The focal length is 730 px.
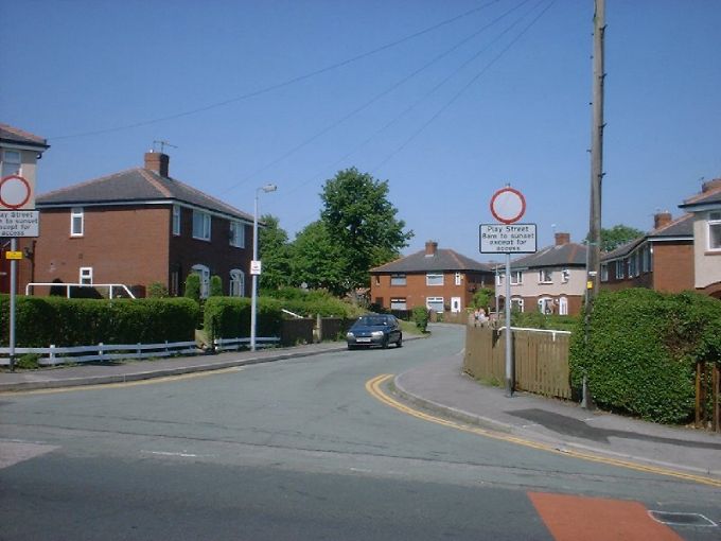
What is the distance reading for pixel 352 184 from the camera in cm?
7406

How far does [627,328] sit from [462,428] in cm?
316

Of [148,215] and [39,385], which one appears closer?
[39,385]

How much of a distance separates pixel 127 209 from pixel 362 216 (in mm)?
40027

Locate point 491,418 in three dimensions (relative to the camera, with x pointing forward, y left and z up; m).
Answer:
(11.85, -2.14, -2.42)

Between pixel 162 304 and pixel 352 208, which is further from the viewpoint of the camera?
pixel 352 208

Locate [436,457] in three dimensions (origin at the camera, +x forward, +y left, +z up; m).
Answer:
(9.09, -0.95, -2.34)

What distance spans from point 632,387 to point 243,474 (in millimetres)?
6986

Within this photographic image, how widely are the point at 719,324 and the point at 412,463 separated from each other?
18.5 feet

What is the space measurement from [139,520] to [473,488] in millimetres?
3349

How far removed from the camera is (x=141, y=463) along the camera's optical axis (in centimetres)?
822

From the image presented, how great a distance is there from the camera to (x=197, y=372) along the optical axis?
801 inches

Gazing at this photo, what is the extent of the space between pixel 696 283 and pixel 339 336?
1865cm

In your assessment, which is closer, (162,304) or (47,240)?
(162,304)

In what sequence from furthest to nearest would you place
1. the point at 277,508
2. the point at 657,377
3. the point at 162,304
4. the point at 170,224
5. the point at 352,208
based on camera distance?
the point at 352,208 > the point at 170,224 > the point at 162,304 > the point at 657,377 > the point at 277,508

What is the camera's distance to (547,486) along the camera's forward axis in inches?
307

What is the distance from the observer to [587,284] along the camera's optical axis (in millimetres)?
13070

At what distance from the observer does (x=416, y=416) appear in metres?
12.7

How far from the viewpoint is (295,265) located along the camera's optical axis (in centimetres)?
7688

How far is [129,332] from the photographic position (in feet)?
70.5

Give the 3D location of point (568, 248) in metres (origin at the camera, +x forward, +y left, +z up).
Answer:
(70.12, -20.13, 2.10)

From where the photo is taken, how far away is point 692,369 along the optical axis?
1135cm

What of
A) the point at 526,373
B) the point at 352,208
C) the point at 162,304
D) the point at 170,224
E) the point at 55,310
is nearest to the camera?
the point at 526,373
